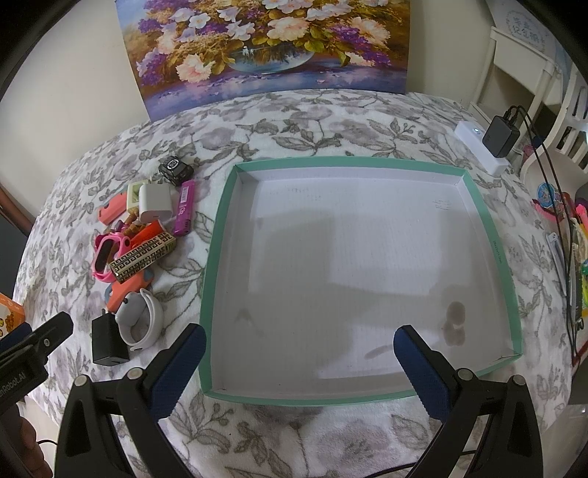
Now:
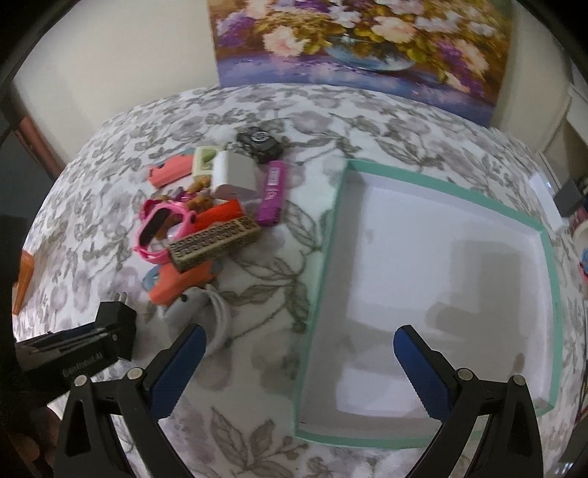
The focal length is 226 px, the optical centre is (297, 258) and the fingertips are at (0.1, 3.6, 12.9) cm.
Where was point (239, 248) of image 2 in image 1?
[163, 257]
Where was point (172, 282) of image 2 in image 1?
[120, 293]
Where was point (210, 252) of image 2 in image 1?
[138, 263]
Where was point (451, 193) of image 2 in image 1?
[347, 165]
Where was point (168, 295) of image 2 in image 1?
[118, 303]
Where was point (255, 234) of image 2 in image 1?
[172, 244]
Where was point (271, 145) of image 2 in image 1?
[181, 169]
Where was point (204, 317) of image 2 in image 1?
[146, 315]
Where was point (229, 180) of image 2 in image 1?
[148, 207]
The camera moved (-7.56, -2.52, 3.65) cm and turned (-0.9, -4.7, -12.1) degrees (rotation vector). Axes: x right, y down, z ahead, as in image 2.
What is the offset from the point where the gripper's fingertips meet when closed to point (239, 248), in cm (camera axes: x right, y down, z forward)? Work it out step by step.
Match in image 1: (163, 257)
Lens distortion: too large to triangulate
Estimated depth: about 19.8 cm
Right of the camera: about -5.3 cm
Down from the camera: about -1.0 cm
Offset = (right, down, depth) - fingertips = (-5.3, -1.0, 19.8) - (0.1, 3.6, 12.9) = (-5.4, -4.6, 6.9) cm
Is that point where the fingertips would close? no
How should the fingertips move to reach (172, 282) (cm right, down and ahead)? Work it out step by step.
Match in image 1: (120, 293)
Lens distortion: too large to triangulate
Estimated depth: about 16.5 cm
Right of the camera: about -10.3 cm
Down from the camera: about 1.9 cm
Offset = (right, down, depth) - fingertips = (-10.3, 1.9, 16.5) - (0.1, 3.6, 12.9) = (-10.4, -1.7, 3.6) cm
Is that point where the fingertips would close? no
